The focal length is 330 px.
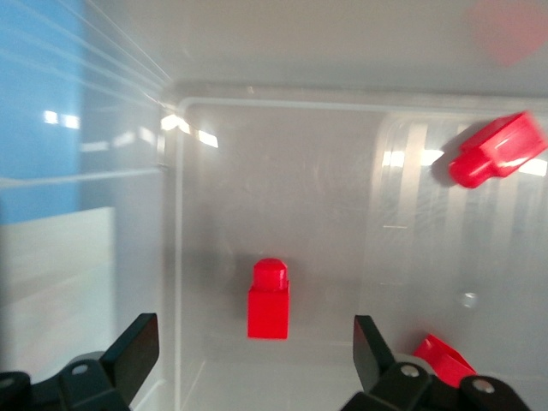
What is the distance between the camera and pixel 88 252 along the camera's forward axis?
273 mm

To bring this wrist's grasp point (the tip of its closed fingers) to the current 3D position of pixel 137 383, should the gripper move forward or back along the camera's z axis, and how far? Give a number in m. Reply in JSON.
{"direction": "back", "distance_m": 0.034}

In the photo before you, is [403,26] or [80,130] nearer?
[403,26]

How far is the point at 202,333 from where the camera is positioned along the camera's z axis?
29.0cm

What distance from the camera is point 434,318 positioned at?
276 mm

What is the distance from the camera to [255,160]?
0.266m

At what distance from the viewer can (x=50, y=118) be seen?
251mm

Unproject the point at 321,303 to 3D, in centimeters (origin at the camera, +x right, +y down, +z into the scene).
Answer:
(3.8, 7.9, 27.9)

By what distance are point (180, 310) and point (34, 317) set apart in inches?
4.33

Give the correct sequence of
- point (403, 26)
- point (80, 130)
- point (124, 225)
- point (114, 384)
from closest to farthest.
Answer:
1. point (114, 384)
2. point (403, 26)
3. point (80, 130)
4. point (124, 225)

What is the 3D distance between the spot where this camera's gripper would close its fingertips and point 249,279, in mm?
116

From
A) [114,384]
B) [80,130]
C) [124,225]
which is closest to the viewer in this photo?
[114,384]

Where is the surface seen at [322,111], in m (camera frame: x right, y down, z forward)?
(0.035, -0.076, 0.258)

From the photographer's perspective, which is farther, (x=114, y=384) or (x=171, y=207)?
(x=171, y=207)

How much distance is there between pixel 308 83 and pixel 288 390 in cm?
26.0

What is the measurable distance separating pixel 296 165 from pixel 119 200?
0.153m

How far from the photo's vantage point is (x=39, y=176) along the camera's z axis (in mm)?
250

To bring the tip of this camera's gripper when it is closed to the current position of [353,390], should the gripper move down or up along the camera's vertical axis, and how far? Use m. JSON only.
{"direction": "down", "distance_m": 0.097}

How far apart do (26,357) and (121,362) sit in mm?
209

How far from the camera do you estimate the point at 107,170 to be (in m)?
0.274

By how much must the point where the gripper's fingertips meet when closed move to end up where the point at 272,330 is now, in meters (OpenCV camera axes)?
(0.007, 0.029, 0.085)

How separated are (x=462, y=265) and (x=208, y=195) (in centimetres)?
21.5

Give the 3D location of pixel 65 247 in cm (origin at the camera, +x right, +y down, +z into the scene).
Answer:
(-16.9, 3.1, 26.3)

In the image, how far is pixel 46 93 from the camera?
24.8 centimetres

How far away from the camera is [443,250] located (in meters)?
0.267

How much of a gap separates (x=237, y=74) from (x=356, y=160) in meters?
0.114
